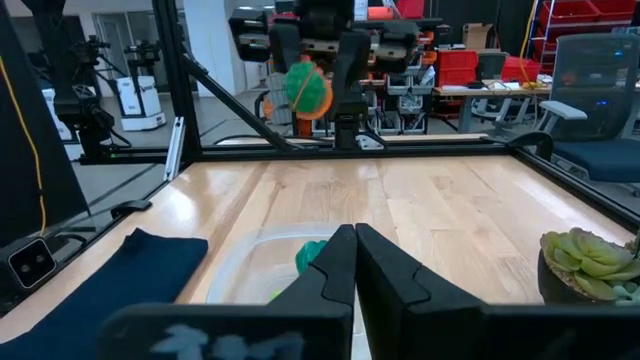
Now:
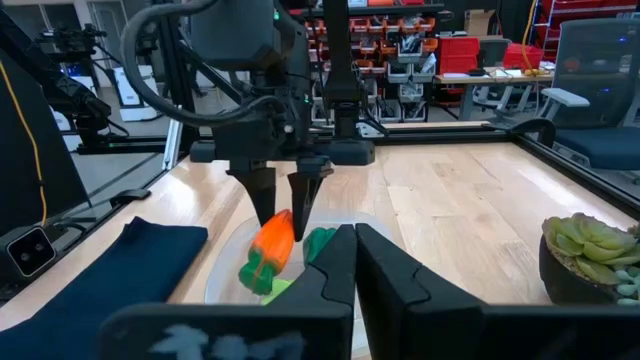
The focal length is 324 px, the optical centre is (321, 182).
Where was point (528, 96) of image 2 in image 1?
[526, 108]
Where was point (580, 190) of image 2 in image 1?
[578, 204]
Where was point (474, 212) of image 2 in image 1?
[473, 225]
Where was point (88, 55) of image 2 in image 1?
[91, 66]
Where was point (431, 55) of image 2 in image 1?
[430, 68]
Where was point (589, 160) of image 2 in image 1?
[588, 172]
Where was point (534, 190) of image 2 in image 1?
[533, 203]
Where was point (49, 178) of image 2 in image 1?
[49, 187]
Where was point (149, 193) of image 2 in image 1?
[150, 204]
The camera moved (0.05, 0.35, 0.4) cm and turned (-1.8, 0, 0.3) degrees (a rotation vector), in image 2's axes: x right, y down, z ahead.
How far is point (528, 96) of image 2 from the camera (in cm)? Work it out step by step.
In image 1: (526, 108)
Lens distortion: small
With the camera's turn undone = (526, 108) rotated by (1.8, 0, -0.3) degrees = (527, 96)
Parallax in x = 527 - 528 = -1 px, too small to triangulate
Depth ~ 308.2 cm
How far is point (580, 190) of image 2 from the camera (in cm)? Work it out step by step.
In image 1: (578, 204)
Lens distortion: small
With the camera's turn undone = (578, 204) rotated by (1.8, 0, -0.3) degrees = (578, 192)
Parallax in x = 578 - 580 = -2 px, too small to triangulate
Depth ~ 48.1 cm
